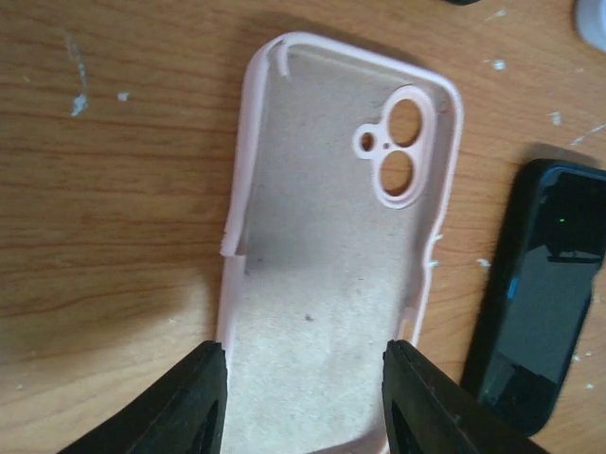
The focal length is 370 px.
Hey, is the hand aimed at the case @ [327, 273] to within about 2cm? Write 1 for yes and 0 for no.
1
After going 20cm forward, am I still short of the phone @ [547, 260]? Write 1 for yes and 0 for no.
0
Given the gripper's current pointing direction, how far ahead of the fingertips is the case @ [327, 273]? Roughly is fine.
4cm
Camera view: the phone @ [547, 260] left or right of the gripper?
right
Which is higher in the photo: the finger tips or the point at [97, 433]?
the finger tips
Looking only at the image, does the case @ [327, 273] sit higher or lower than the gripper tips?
higher
